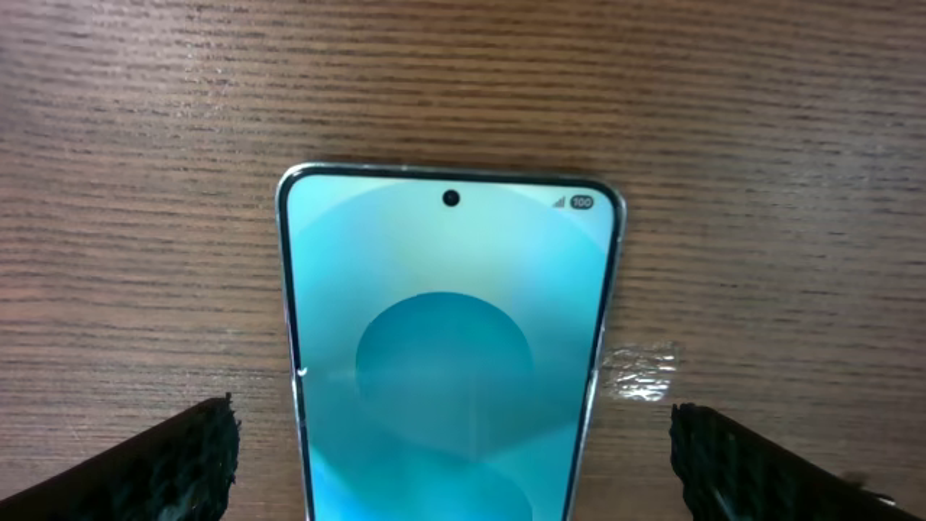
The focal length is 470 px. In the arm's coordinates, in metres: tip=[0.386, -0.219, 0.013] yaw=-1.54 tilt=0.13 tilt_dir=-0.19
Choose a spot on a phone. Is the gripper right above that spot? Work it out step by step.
Phone: pixel (452, 262)
Spot straight below the gripper: (458, 384)
Gap right in the image: about -0.002 m
Gap up in the image: about 0.031 m
Image right, in the arm's axes = (cos(yaw), sin(yaw)) = (cos(-1.54), sin(-1.54)) = (0.031, -1.000)
Image up, in the arm's axes = (-sin(yaw), cos(yaw)) = (1.000, 0.031)
Move = gap right * image right + gap up * image up = -0.002 * (0.031, -1.000) + 0.031 * (1.000, 0.031) = (0.031, 0.003) m
Goal = tip + move = (0.386, -0.219) + (0.031, 0.003) = (0.417, -0.216) m
Distance to move = sqrt(0.031^2 + 0.003^2) = 0.031 m
Lined up (within 0.02 m)? 0.031 >= 0.02, so no
